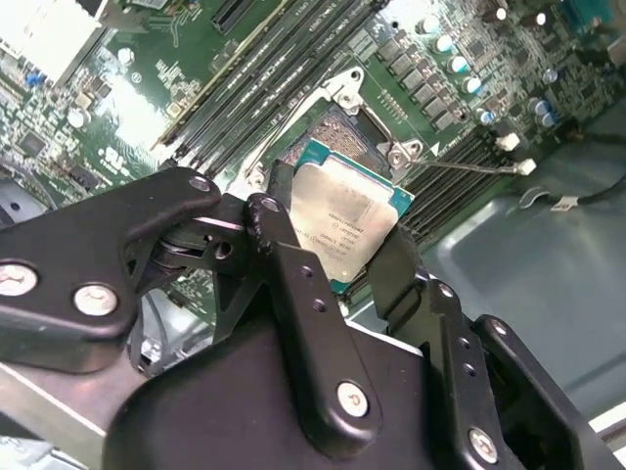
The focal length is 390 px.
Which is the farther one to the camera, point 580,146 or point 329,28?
point 580,146

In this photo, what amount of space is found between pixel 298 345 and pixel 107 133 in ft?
0.694

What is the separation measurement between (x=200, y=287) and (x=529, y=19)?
0.845 feet

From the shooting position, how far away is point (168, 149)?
225 millimetres

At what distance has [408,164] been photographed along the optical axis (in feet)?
0.786

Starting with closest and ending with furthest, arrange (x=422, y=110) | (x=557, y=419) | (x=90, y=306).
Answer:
1. (x=90, y=306)
2. (x=557, y=419)
3. (x=422, y=110)

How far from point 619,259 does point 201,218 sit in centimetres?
18.0

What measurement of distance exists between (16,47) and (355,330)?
228 mm

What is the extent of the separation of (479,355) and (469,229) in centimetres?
18.2

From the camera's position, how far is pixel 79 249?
0.218 feet

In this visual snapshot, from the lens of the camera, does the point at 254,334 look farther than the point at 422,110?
No

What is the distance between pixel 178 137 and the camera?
0.224m

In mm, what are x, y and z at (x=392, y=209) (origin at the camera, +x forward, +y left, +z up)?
(144, -30, 9)

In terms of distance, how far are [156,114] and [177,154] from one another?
25 mm

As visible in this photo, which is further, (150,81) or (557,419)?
(150,81)

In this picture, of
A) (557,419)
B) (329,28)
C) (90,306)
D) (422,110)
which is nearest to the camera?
(90,306)

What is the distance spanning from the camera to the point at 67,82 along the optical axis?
21.2cm

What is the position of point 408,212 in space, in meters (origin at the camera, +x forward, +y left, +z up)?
(0.254, -0.064, 0.013)

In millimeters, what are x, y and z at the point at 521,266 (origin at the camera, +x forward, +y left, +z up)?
(208, -114, -18)

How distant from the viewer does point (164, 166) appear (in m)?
0.226

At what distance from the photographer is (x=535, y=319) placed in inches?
7.07

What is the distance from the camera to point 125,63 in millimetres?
207

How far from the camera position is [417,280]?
12.3 cm
